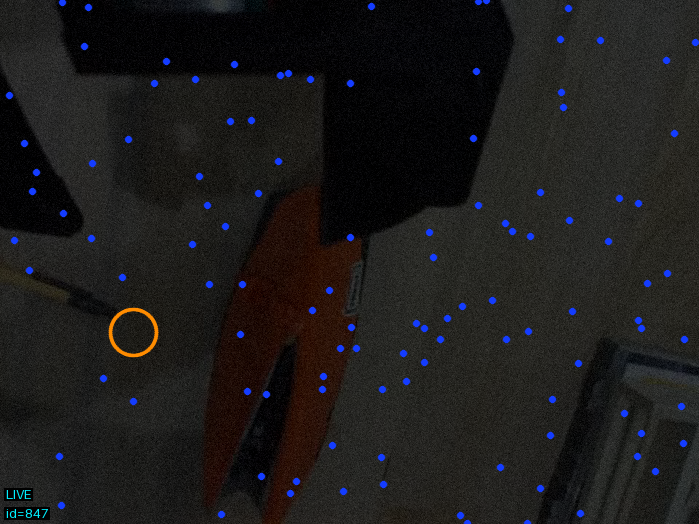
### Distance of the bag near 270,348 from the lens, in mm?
311 mm

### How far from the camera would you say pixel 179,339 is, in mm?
401 mm

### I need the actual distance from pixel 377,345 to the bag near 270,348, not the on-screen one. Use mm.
128 mm

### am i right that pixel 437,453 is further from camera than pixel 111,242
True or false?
true

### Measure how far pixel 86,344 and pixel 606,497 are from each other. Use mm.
408 mm

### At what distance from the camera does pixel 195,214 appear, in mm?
383 mm

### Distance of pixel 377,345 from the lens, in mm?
418 mm

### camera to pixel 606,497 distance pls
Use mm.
410 mm

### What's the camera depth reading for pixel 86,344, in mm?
394 mm

